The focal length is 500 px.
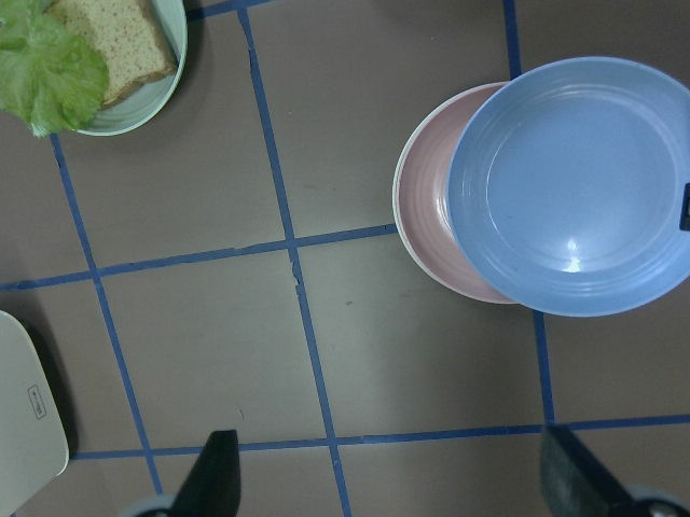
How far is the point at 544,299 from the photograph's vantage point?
450 mm

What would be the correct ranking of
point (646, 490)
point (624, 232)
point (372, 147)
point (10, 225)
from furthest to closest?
point (10, 225) > point (646, 490) > point (372, 147) > point (624, 232)

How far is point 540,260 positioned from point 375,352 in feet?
0.64

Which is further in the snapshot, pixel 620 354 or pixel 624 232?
pixel 620 354

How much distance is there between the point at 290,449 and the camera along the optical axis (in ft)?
1.94

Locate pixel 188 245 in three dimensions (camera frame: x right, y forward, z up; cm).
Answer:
(-17.6, 55.1, 1.7)

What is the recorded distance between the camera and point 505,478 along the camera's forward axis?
1.815 feet

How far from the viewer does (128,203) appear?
0.55 m

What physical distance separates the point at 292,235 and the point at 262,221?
0.117 feet

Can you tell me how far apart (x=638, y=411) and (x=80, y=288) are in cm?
62.9

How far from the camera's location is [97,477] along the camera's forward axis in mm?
654

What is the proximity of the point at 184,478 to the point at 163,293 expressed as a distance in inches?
9.64

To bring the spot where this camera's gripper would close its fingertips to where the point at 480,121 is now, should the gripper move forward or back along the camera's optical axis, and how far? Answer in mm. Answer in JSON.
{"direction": "forward", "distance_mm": 263}

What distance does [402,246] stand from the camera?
51.1 centimetres

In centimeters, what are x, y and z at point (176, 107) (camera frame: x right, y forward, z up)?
(-17.7, 51.6, 15.8)

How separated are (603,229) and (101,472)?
66.1 centimetres

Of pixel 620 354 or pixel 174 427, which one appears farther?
pixel 174 427

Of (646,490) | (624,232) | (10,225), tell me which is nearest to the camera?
(624,232)

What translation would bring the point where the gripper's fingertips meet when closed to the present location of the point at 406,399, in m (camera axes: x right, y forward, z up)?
(0.053, 0.391, -0.095)

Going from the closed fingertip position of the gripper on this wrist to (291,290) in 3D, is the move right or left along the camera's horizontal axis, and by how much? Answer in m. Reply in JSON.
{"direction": "left", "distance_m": 0.073}

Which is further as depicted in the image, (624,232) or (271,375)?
(271,375)

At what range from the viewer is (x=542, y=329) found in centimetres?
50.8

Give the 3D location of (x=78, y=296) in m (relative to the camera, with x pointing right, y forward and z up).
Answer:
(-0.319, 0.591, -0.043)

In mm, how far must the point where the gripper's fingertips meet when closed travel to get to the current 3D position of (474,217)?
341

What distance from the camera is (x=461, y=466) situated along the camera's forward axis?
1.835ft

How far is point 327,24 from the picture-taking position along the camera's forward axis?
1.546ft

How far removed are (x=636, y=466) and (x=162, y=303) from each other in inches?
21.48
